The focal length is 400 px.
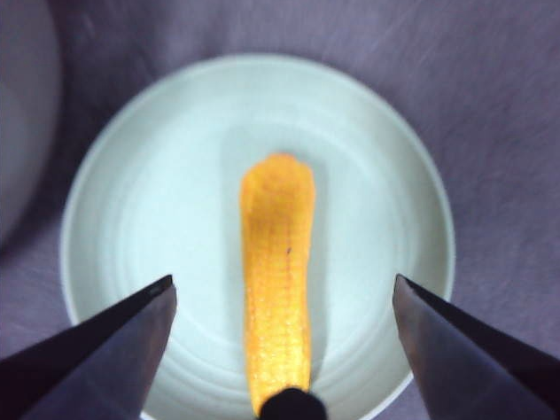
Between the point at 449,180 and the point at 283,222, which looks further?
the point at 449,180

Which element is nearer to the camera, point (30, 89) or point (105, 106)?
point (30, 89)

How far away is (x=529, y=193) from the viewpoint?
0.235 meters

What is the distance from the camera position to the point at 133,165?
22.5cm

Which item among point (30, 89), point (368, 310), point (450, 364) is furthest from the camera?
point (368, 310)

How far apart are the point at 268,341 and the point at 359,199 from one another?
94 millimetres

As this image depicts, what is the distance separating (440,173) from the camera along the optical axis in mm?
237

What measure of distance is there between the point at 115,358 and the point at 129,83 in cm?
20.0

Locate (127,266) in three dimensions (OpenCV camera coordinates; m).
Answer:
(-0.086, 0.032, 0.227)

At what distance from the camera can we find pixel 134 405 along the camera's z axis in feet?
0.309

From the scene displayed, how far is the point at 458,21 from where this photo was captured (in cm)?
24.5

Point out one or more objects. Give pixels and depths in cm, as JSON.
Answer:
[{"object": "cob", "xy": [277, 276], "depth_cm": 19.2}]

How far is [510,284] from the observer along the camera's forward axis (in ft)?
0.756

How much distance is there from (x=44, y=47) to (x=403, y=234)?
0.676ft

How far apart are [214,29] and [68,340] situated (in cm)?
21.1

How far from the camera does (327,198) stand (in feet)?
0.759

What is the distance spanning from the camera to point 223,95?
225 millimetres

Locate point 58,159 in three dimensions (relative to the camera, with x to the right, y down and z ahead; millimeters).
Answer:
(-131, -30, 240)
